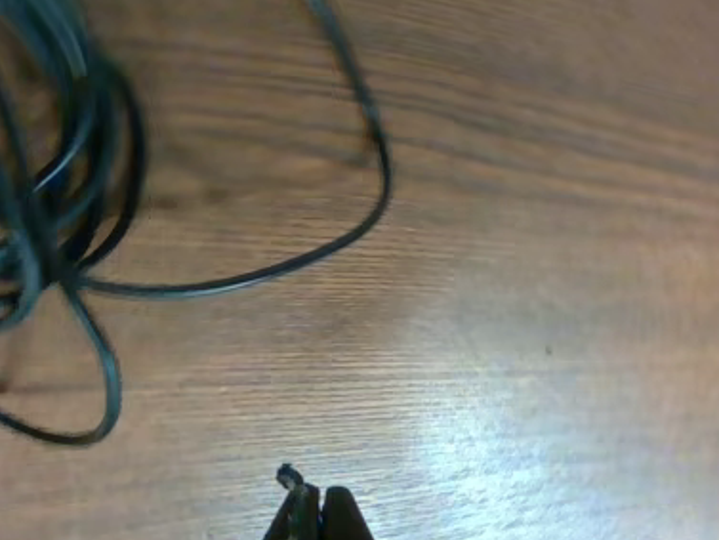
please estimate depth for the point at <174, 6>
Tell me briefly.
About 0.172 metres.

Quick one: depth of the point at <599, 6>? Tell me briefly.
Roughly 0.240 metres from the viewpoint.

How far apart, point to point, are the point at <174, 6> and the point at <12, 16>? Tell me briefly.
Somewhere around 0.042 metres.

Is the point at <103, 182> in excess of 0.3 metres from the lens? True or false?
false

Checking: how far is the point at <189, 449> from the point at <113, 229>? Tell me briefly.
That's roughly 0.072 metres.

Please report the distance between the lens and the point at <189, 449>. Tell me briefly.
That's 0.191 metres.

The point at <12, 16> — depth? Tell me briefly.
Estimated at 0.152 metres.

